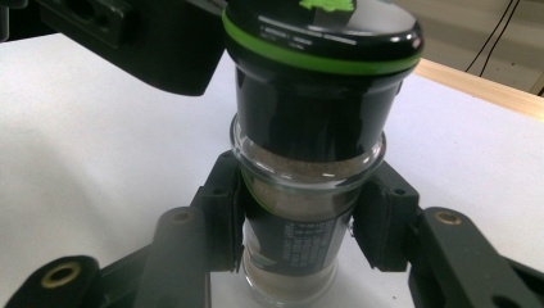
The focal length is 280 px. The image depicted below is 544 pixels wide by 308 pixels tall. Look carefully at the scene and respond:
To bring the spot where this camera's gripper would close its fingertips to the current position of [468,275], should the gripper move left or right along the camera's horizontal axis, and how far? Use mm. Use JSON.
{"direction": "right", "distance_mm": 26}

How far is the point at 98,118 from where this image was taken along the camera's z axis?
0.21 metres

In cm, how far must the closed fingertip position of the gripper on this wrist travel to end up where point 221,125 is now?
10.8

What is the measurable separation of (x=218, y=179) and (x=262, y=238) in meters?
0.02

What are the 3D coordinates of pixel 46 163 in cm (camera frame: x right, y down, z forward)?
(-14.0, 0.6, 17.3)

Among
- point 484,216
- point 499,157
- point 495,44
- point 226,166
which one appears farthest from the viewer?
point 495,44

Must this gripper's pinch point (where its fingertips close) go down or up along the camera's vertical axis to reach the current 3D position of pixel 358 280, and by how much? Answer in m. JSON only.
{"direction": "down", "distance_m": 0.050}

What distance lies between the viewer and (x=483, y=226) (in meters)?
0.14

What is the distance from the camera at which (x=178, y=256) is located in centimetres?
5.2

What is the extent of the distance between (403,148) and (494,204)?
59 mm

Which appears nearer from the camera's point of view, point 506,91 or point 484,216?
point 484,216

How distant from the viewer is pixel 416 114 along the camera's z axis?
219mm

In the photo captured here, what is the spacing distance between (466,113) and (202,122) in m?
0.21

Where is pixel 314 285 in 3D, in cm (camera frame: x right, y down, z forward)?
(1.4, 4.3, 9.1)

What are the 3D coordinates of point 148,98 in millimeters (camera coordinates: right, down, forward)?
(-103, -46, 232)

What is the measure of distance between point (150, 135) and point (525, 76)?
1.37m

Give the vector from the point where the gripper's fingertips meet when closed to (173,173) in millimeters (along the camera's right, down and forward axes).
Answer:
(-68, 6, 56)

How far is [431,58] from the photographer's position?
1209 millimetres

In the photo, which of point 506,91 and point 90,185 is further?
point 506,91

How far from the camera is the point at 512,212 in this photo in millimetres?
151

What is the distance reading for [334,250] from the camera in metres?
0.08

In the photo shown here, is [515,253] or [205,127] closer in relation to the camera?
[515,253]

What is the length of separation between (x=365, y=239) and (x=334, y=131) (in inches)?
1.78

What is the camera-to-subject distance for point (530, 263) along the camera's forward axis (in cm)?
12.9

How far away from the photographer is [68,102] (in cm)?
22.5

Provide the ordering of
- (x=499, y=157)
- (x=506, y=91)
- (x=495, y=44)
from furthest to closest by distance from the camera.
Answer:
(x=495, y=44) → (x=506, y=91) → (x=499, y=157)
